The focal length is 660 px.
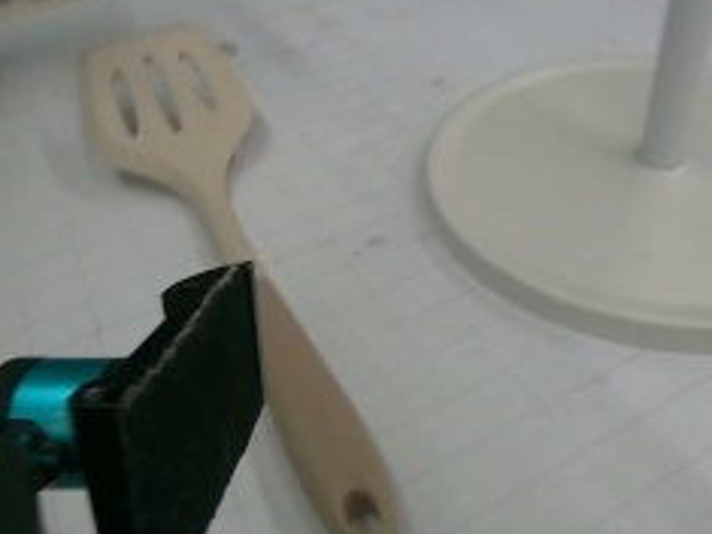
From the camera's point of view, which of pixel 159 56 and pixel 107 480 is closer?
pixel 107 480

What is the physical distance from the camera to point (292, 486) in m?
0.197

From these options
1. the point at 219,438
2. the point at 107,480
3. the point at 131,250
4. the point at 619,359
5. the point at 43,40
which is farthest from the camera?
the point at 43,40

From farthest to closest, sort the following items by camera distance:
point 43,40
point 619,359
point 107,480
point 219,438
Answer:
point 43,40 → point 619,359 → point 219,438 → point 107,480

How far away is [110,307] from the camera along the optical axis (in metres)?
0.269

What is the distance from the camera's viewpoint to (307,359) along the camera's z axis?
219 mm

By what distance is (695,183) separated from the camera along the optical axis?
26.1 centimetres

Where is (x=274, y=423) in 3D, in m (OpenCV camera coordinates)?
(-0.025, 0.049, 0.212)

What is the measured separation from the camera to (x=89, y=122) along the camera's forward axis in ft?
1.115

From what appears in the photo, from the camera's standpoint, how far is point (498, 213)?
26.3 cm

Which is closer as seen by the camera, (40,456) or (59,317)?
(40,456)

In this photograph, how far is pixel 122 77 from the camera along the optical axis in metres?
0.363

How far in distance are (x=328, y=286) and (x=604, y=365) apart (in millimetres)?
108

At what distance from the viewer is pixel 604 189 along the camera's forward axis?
26.6 cm

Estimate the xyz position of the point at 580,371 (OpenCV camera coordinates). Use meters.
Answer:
(0.075, 0.035, 0.212)

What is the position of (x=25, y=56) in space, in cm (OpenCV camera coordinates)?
(-22.3, -14.4, 47.9)

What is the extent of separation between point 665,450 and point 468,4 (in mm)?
371

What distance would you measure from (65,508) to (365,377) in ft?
0.318

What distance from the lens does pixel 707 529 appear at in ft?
0.548

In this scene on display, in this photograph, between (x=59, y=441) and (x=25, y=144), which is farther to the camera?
(x=25, y=144)

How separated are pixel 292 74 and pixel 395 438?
0.895ft

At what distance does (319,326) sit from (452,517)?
8.9 cm

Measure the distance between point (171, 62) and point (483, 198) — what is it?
0.633 feet
